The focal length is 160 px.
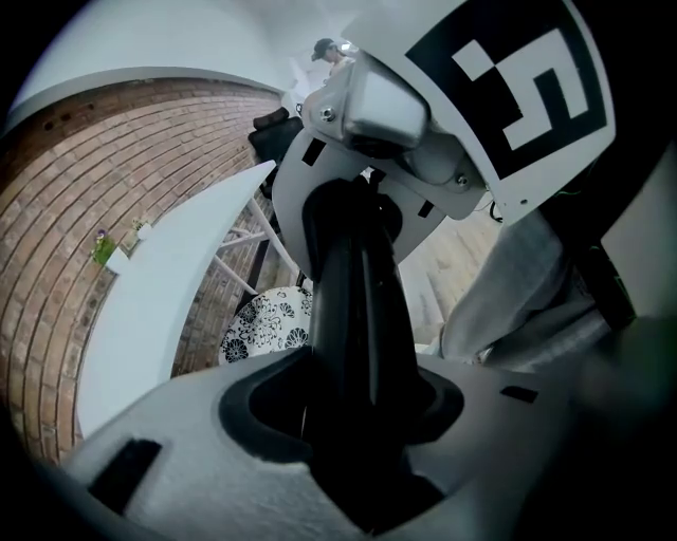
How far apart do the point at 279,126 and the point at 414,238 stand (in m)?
1.707

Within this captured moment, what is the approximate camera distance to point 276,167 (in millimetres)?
1212

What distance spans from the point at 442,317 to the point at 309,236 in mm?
908

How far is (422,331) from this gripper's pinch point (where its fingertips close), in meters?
0.805

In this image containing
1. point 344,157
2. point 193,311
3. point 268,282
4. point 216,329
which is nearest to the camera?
point 344,157

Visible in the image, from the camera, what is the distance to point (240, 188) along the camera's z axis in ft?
1.034

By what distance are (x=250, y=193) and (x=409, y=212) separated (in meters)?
0.326

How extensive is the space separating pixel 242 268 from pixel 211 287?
311 mm

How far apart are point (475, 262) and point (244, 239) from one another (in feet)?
4.375

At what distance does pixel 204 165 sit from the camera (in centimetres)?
69.5

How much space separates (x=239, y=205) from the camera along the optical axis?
0.840 ft

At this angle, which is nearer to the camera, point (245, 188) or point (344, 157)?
point (344, 157)

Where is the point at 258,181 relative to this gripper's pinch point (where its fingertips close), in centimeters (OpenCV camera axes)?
(-19.8, -26.4, 21.9)

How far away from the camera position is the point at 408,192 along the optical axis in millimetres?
86

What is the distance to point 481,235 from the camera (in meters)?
1.004

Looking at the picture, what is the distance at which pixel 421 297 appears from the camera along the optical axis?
843 mm

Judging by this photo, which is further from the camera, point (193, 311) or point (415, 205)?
point (193, 311)

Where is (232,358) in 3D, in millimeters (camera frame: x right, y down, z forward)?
(-349, 295, 427)

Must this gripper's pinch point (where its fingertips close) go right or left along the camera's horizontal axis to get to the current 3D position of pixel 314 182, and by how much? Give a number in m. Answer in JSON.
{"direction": "left", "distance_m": 0.022}

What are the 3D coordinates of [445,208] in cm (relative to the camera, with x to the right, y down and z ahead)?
(6.4, -3.6, 8.1)

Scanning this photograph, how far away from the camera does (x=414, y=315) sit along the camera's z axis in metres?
0.796

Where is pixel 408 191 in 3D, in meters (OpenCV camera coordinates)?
(0.042, -0.047, 0.085)

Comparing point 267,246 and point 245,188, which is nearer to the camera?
point 245,188

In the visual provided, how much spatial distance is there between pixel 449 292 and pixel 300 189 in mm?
1009

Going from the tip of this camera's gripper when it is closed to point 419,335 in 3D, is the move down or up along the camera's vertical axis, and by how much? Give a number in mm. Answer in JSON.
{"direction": "down", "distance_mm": 286}

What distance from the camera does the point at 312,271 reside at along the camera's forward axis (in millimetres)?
145

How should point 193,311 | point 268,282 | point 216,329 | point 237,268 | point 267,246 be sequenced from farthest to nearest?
point 267,246, point 268,282, point 237,268, point 216,329, point 193,311
